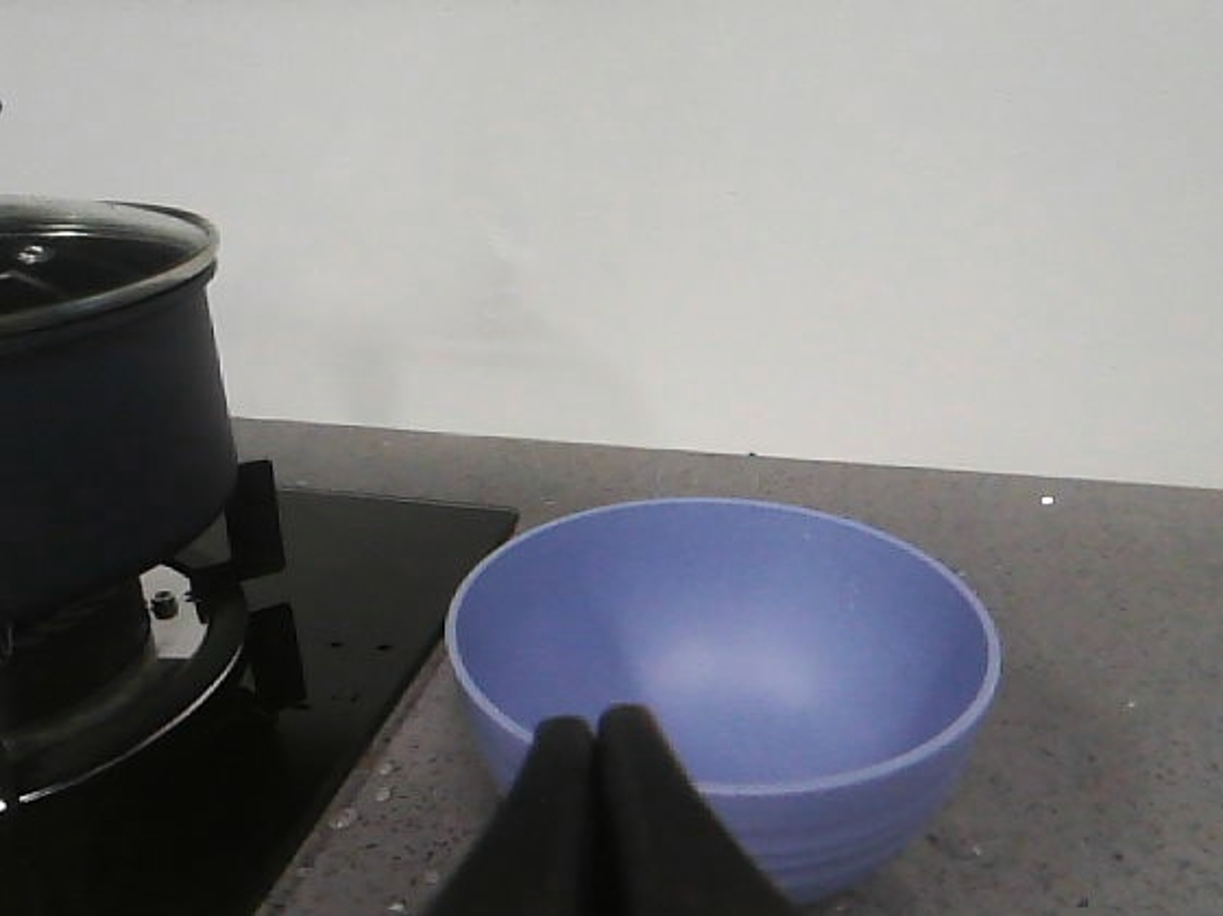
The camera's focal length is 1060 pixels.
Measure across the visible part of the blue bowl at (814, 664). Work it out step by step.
Real size ≈ 14.6 cm
Edge pixels: (472, 576), (963, 763)
Size in pixels = √((963 − 472)² + (763 − 576)²) = 525 px
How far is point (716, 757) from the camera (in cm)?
34.2
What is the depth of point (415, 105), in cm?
56.4
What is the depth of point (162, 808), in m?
0.326
